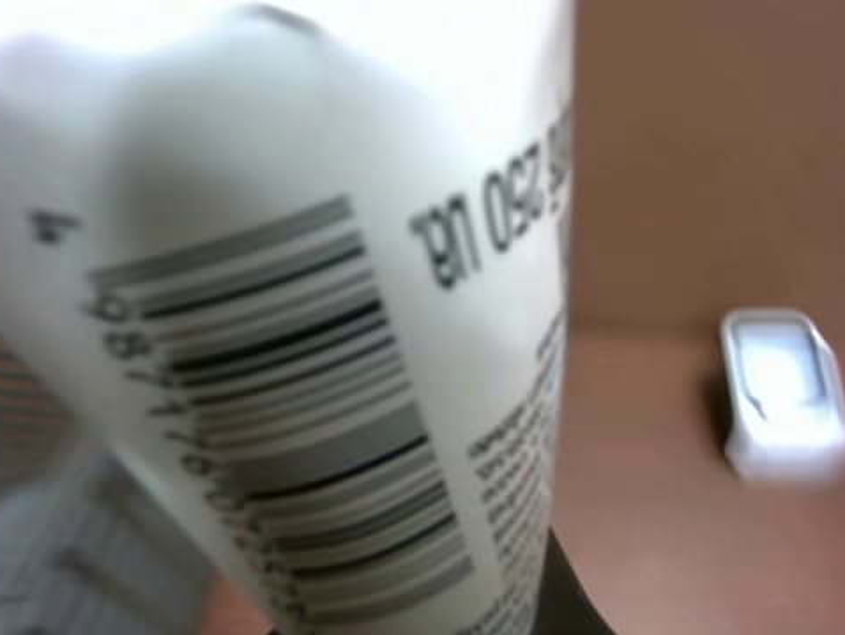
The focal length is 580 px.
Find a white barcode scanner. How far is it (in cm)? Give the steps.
Pixel: (791, 444)
Opposite edges: (785, 310), (791, 482)
Size in pixels = √((791 - 785)² + (482 - 310)²) = 172 px
True size ≈ 16.0 cm
Depth = focal length × true size / size in pixels = 580 × 16.0 / 172 = 54.0 cm
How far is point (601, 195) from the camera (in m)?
0.544
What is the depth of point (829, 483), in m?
0.522
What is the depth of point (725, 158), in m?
0.496
